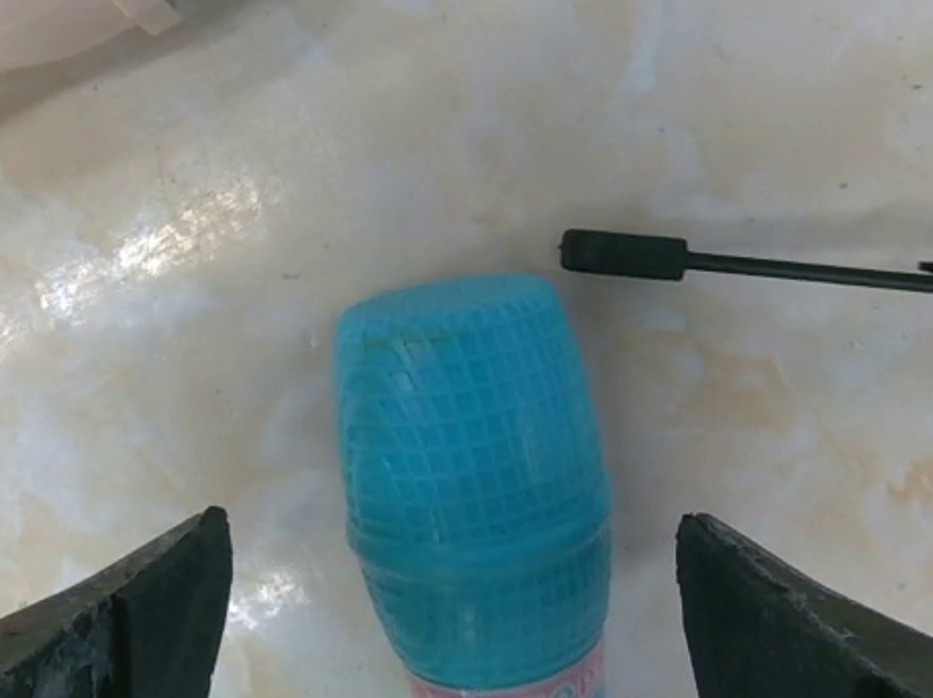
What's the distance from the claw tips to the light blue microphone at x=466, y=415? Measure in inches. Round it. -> 1 inch
